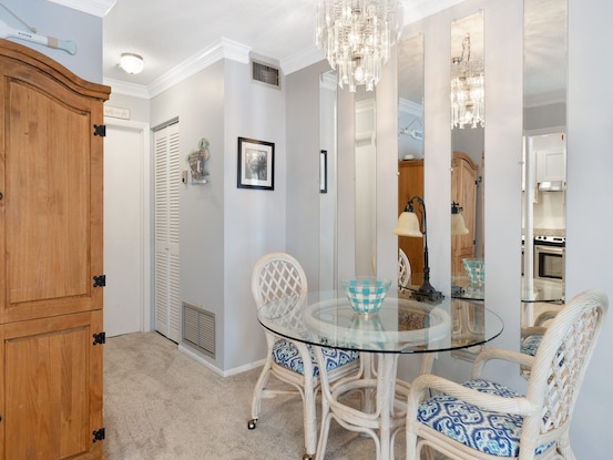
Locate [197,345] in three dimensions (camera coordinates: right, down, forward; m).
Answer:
(-0.97, 1.02, 3.49)

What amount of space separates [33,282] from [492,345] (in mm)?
2346

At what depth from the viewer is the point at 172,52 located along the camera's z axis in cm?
324

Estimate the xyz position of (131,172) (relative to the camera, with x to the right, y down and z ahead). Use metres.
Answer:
(-1.91, -0.63, 4.20)

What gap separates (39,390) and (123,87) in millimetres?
3172

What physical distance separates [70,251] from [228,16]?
6.05 ft

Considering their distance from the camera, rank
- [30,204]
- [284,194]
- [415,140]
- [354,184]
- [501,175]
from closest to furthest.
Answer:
[30,204], [501,175], [415,140], [354,184], [284,194]

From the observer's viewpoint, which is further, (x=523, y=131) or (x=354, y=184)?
(x=354, y=184)

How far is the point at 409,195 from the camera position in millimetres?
2500

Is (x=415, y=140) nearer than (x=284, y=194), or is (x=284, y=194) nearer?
(x=415, y=140)

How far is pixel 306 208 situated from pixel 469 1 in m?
1.84

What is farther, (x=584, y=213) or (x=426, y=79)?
(x=426, y=79)

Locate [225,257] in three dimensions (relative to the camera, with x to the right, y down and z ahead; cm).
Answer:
(-65, 22, 312)

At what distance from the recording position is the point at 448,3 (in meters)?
2.26

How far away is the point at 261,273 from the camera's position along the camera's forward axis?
253 centimetres

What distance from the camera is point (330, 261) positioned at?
122 inches

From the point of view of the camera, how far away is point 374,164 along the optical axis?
8.94ft

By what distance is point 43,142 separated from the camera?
1.78m

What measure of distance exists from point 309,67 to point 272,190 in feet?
3.58

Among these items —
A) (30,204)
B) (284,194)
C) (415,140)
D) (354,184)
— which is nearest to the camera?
(30,204)

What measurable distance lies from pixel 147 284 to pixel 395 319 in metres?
3.26

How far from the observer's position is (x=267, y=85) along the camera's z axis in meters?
3.36

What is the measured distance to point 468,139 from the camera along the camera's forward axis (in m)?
2.20
